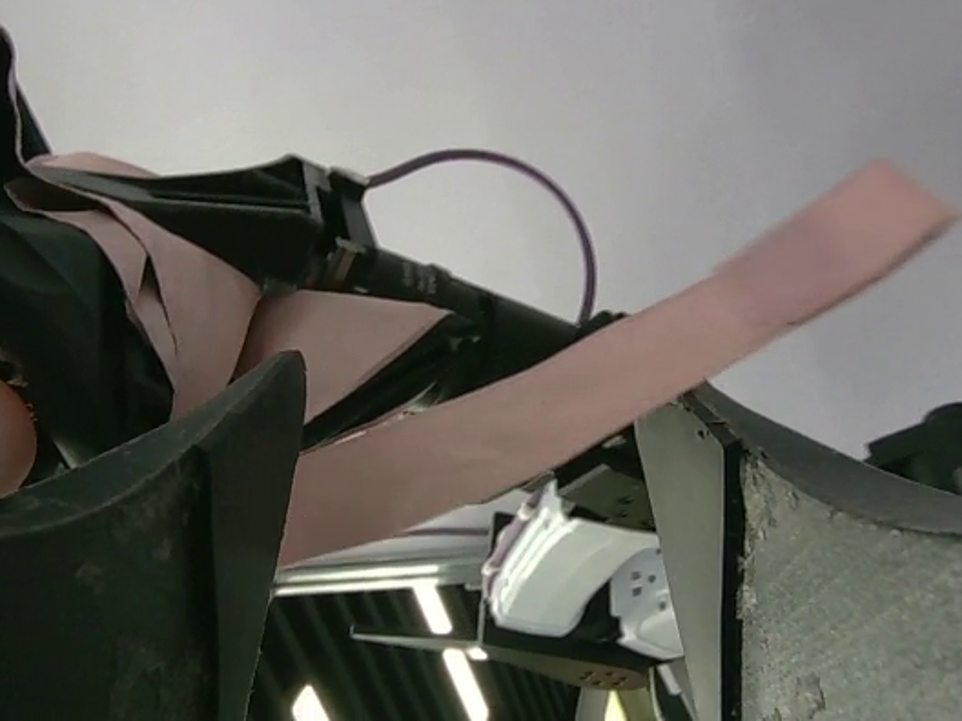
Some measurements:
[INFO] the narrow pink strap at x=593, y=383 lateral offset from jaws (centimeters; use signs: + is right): 2.4
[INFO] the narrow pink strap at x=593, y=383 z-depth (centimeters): 13.4
